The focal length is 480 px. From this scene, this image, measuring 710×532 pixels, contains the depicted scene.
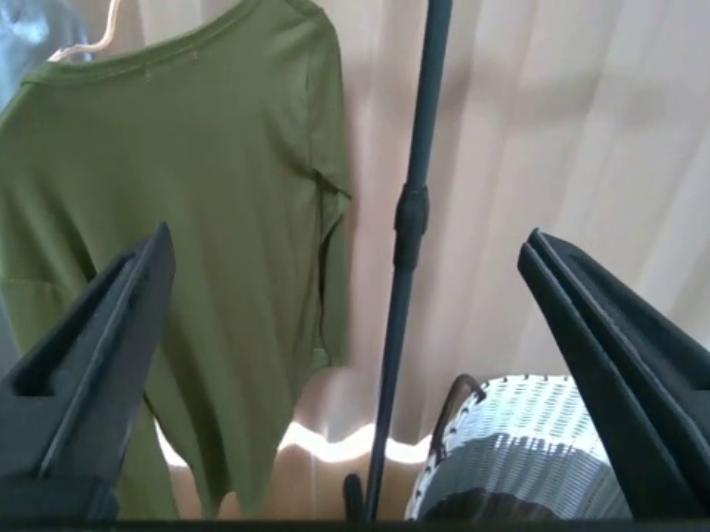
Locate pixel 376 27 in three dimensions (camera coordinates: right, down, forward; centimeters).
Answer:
(3.0, -33.2, 67.5)

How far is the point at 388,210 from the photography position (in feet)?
2.75

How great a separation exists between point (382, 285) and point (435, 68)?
495 mm

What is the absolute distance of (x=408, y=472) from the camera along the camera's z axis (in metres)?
1.08

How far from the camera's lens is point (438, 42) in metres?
0.47

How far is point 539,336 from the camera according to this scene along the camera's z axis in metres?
0.97

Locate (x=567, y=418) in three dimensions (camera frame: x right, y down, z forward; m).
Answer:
(0.352, 0.255, 0.831)

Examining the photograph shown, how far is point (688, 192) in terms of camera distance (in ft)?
2.67

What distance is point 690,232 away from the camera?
2.799 feet

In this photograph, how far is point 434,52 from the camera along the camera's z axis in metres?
0.47

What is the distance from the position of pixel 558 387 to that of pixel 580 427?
102mm

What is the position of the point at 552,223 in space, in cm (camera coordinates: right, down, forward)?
(33.3, -7.1, 84.4)

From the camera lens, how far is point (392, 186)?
0.81 metres

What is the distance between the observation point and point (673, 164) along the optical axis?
31.07 inches
